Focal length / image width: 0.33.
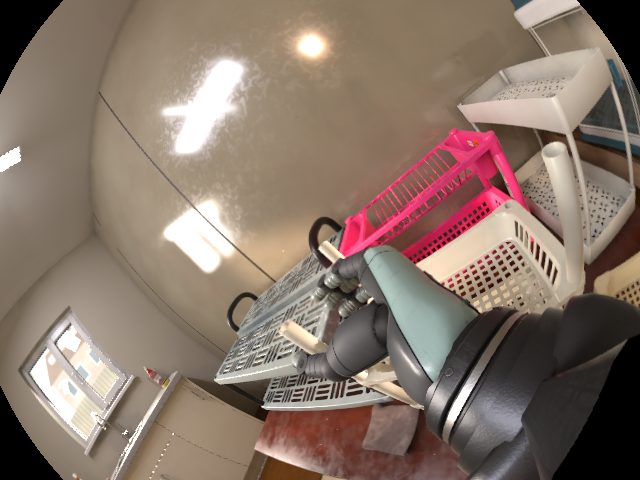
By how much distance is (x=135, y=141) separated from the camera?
26.45 inches

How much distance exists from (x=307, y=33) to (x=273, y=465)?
2.243 m

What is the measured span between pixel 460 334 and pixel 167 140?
39.01 inches

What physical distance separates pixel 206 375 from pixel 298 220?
186.6cm

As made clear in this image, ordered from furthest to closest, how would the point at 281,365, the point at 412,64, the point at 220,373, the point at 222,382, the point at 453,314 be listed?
the point at 220,373 → the point at 222,382 → the point at 412,64 → the point at 281,365 → the point at 453,314

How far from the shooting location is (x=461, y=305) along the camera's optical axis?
68mm

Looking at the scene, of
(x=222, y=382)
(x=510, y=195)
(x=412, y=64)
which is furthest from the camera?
(x=222, y=382)

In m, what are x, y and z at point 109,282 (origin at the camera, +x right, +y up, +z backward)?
(-2.003, -0.404, -1.272)

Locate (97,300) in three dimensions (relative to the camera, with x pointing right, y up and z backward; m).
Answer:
(-2.020, -0.549, -1.095)

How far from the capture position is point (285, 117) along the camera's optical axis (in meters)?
0.527

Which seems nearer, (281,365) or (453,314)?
(453,314)

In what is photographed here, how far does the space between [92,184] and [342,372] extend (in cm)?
212.6

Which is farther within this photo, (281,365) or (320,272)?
(320,272)

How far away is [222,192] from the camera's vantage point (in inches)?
27.76

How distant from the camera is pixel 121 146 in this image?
707mm

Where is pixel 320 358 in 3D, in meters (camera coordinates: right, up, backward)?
(0.000, -0.074, -0.119)

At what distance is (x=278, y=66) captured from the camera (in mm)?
447

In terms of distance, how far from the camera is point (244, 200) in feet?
2.299

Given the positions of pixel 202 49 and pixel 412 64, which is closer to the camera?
pixel 412 64

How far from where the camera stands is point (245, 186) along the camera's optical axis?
67.1 cm

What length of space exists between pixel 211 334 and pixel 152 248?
2.635ft

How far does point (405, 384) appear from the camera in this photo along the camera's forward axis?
0.215ft

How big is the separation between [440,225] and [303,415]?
67.0 centimetres
